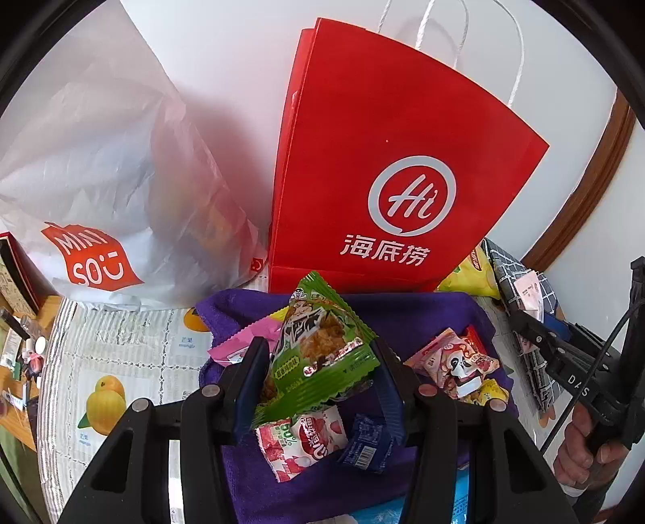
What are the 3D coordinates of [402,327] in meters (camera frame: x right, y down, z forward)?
(0.104, 0.059, 0.292)

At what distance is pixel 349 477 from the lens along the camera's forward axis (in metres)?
0.170

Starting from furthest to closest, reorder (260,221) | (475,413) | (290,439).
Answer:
(260,221)
(290,439)
(475,413)

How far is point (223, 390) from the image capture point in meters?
0.074

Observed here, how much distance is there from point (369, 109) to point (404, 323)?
245 mm

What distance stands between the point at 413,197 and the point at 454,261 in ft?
0.387

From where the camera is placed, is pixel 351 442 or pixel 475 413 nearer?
pixel 475 413

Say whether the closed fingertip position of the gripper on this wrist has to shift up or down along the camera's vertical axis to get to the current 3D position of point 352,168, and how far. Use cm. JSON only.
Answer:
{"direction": "up", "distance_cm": 11.7}

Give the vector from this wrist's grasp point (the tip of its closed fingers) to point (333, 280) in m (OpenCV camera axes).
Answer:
(0.018, -0.035, 0.141)

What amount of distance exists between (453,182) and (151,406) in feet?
0.801

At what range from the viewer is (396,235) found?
0.741ft

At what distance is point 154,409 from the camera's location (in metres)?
0.063

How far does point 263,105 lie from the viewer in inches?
8.19

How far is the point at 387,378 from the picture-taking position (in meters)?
0.081

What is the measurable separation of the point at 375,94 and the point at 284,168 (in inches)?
3.26

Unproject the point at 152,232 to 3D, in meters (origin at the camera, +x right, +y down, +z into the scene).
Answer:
(-0.110, -0.032, 0.136)

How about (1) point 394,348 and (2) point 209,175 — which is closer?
(2) point 209,175

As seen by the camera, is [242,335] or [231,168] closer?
[242,335]

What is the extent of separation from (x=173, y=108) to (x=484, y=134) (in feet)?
0.759

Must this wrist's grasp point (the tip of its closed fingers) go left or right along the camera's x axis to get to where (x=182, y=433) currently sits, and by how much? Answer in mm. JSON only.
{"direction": "left", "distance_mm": 37}

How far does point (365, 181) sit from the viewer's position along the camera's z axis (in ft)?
0.586

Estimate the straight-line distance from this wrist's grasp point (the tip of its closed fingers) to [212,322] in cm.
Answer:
11.4

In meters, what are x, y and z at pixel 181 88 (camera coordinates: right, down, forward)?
(-0.141, -0.198, 0.168)

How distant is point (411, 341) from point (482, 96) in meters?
0.270

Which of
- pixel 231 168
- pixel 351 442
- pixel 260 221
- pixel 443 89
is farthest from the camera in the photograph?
pixel 260 221

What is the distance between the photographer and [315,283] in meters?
0.136

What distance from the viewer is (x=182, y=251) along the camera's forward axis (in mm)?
170
